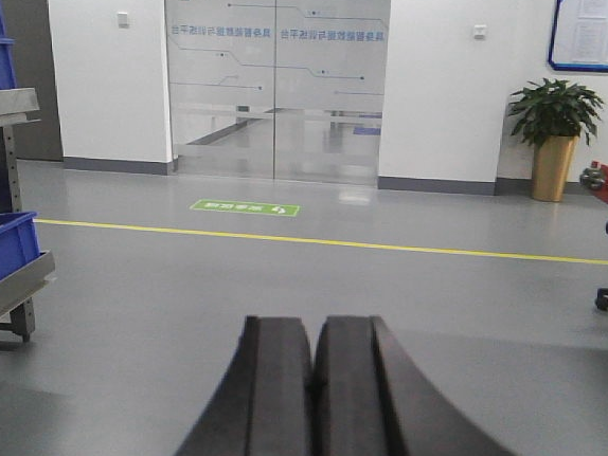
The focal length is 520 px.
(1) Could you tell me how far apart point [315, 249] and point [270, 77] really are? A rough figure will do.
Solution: Roughly 2.0 meters in a straight line.
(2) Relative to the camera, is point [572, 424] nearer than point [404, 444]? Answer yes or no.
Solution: No
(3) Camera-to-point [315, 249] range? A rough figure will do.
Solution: Close to 2.9 meters.
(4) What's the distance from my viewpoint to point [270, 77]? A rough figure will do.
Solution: The depth is 4.3 meters.
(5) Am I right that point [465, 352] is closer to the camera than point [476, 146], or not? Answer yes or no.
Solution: Yes
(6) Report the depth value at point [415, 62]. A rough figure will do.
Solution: It's about 4.1 meters away.
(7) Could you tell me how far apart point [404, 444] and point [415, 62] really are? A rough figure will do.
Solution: 4.3 meters or so.
